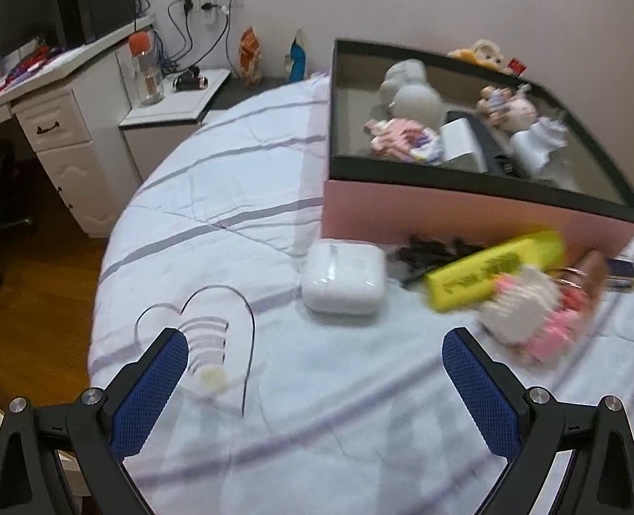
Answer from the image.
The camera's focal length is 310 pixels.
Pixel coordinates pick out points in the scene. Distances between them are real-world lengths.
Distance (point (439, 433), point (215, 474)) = 10 centimeters
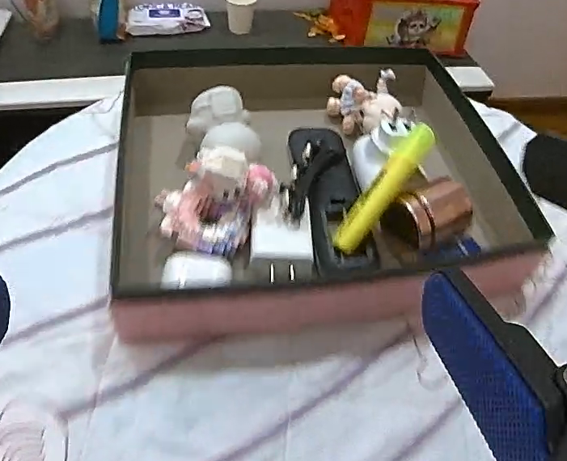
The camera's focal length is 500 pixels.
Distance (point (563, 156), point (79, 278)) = 29 centimeters
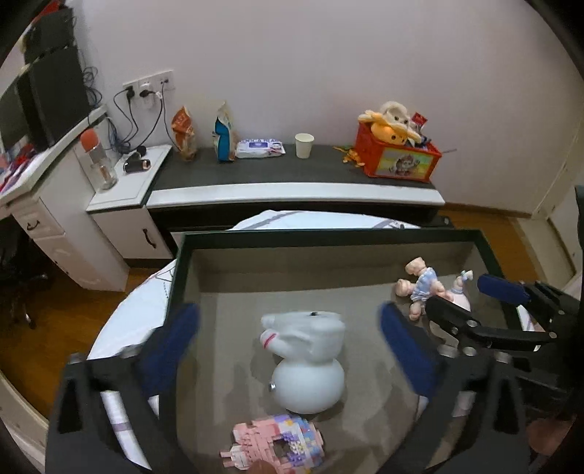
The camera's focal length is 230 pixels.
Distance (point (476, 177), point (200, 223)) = 173 centimeters
